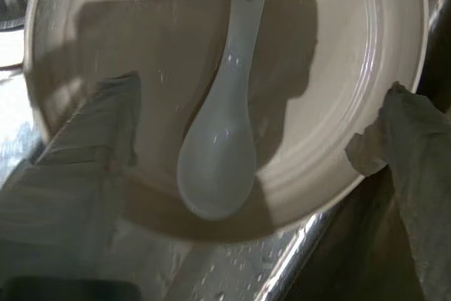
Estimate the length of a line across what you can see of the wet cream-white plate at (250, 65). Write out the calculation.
Real size ~ 20.5 cm
Endpoints: (24, 65), (421, 65)
Apparent size = 421 - 24 = 397 px
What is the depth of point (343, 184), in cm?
24.0
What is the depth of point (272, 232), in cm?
23.3
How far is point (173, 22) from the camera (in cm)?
19.6
